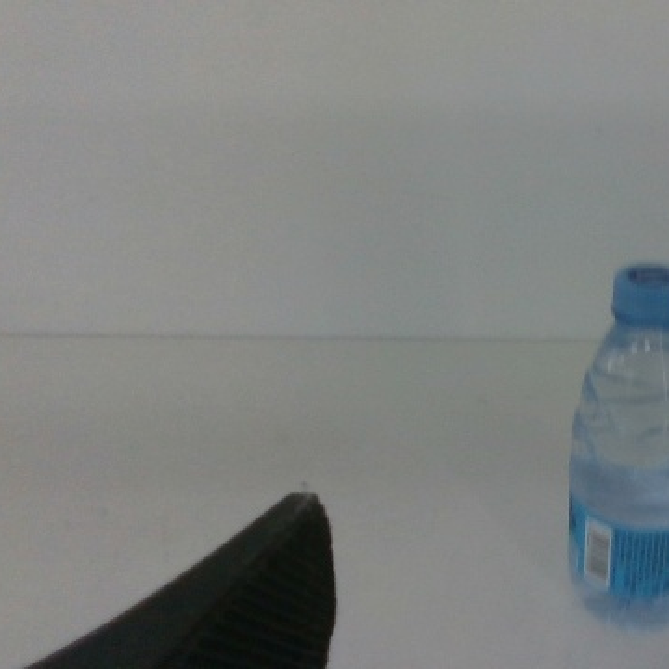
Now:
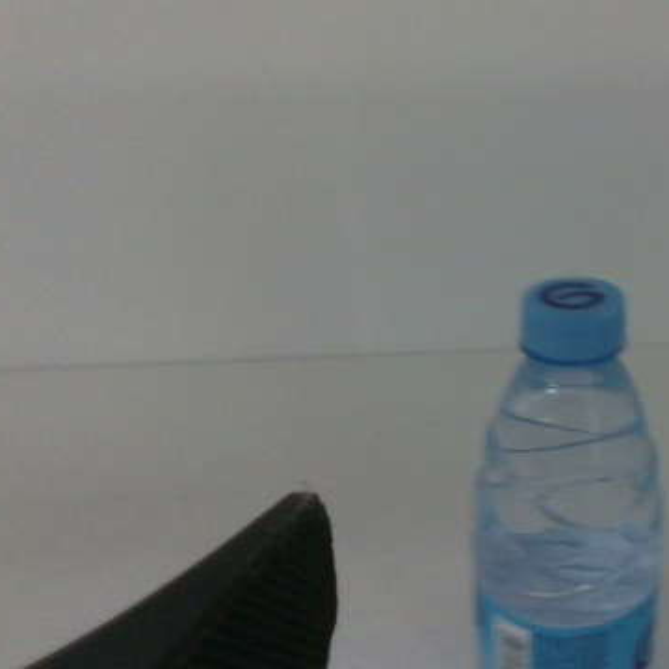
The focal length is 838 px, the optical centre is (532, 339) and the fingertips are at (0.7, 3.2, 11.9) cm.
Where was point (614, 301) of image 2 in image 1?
out of view
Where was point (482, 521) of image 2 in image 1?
[577, 451]
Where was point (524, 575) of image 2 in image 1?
[609, 488]
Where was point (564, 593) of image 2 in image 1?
[638, 503]
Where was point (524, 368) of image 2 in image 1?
[614, 331]
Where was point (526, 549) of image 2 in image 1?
[612, 469]
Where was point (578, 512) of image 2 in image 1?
[651, 449]
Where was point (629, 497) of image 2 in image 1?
out of view
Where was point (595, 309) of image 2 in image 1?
out of view
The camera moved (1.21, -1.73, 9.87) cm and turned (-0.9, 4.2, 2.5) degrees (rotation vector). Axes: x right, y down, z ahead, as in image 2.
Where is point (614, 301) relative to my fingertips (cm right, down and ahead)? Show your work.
In image 1: out of view, so can't triangulate
Depth ≈ 25.3 cm
Right of the camera = (x - centre x) * depth / focal length = (614 - 532) * 25.3 / 838 = 2.5 cm
Down from the camera = (y - centre y) * depth / focal length = (301 - 339) * 25.3 / 838 = -1.1 cm
Offset = (right, down, depth) - fingertips = (2.5, -1.1, 25.3) - (0.7, 3.2, 11.9) = (1.8, -4.3, 13.4) cm
If I closed now, would that point be between the fingertips? no
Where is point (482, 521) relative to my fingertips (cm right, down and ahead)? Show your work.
In image 1: (577, 451)
Lens distortion: small
With the camera's turn undone = (577, 451) rotated by (0.9, -4.2, -2.5) degrees = (520, 437)
Parallax in y = 437 - 521 = -84 px
Pixels from centre = 437 - 339 = 98 px
Depth = (focal length * move down - pixels from centre * move ahead) / parallax = (838 * (-1.73) - 98 * 9.87) / (-84) = (-1449.74 - 967.26) / (-84) = -2417 / (-84) = 28.8 cm
Right of the camera = (x - centre x) * depth / focal length = (482 - 532) * 28.8 / 838 = -1.7 cm
Down from the camera = (y - centre y) * depth / focal length = (521 - 339) * 28.8 / 838 = 6.3 cm
Offset = (right, down, depth) - fingertips = (-1.7, 6.3, 28.8) - (0.7, 3.2, 11.9) = (-2.4, 3.1, 16.9) cm
If I closed now, would that point be between the fingertips? no
